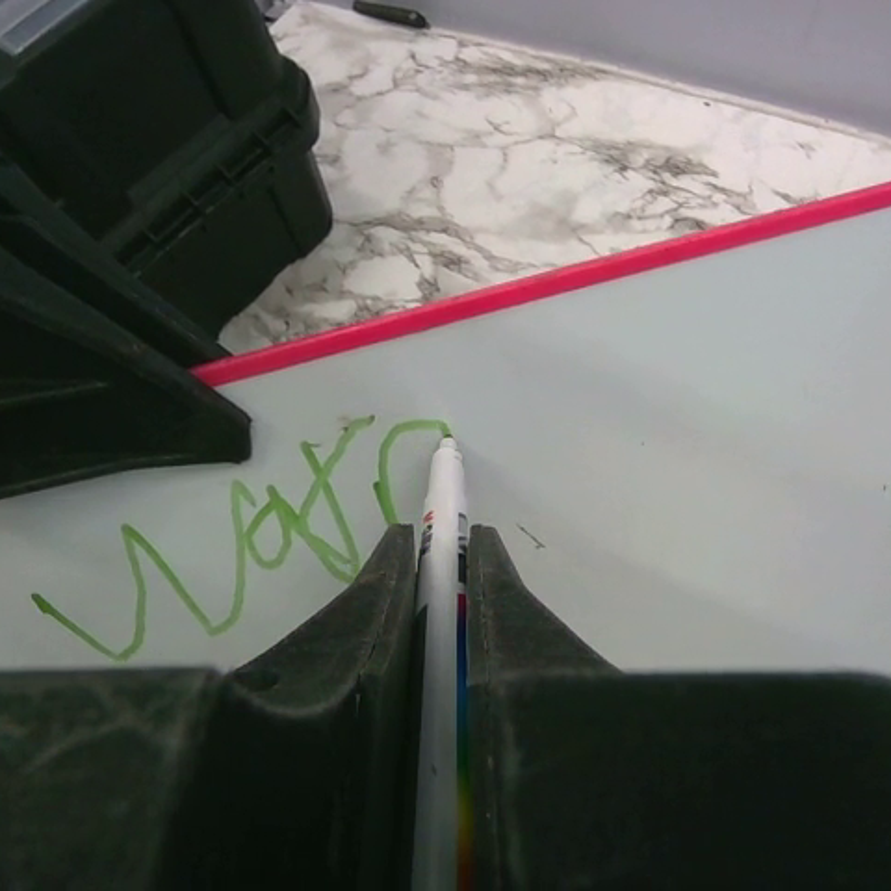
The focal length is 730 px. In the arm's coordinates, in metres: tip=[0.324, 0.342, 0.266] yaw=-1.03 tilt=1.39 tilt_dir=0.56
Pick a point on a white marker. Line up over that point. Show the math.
White marker: at (440, 487)
Where the gripper would land: (448, 546)
Offset right in the picture ≈ -0.003 m
Offset up in the picture ≈ 0.017 m
Picture right, in the arm's axes = (cos(yaw), sin(yaw)) = (cos(-1.03), sin(-1.03)) = (0.515, -0.857)
Picture up, in the arm's axes = (-sin(yaw), cos(yaw)) = (0.857, 0.515)
Move = offset right · picture right + offset up · picture up = -0.003 · (0.515, -0.857) + 0.017 · (0.857, 0.515) = (0.013, 0.011) m
Goal = tip + move = (0.324, 0.342) + (0.013, 0.011) = (0.337, 0.353) m
Distance to move = √(0.013² + 0.011²) = 0.017 m
Lined up already (within 0.02 m)? 0.017 < 0.02, so yes
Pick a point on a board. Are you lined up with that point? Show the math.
Board: at (771, 409)
Where the gripper would land: (448, 546)
Offset right in the picture ≈ 0.082 m
Offset up in the picture ≈ 0.049 m
Picture right, in the arm's axes = (cos(yaw), sin(yaw)) = (cos(-1.03), sin(-1.03)) = (0.515, -0.857)
Picture up, in the arm's axes = (-sin(yaw), cos(yaw)) = (0.857, 0.515)
Move = offset right · picture right + offset up · picture up = 0.082 · (0.515, -0.857) + 0.049 · (0.857, 0.515) = (0.084, -0.045) m
Goal = tip + move = (0.324, 0.342) + (0.084, -0.045) = (0.408, 0.297) m
Distance to move = √(0.084² + (-0.045)²) = 0.095 m
Lined up (within 0.02 m)? 0.095 ≥ 0.02, so no
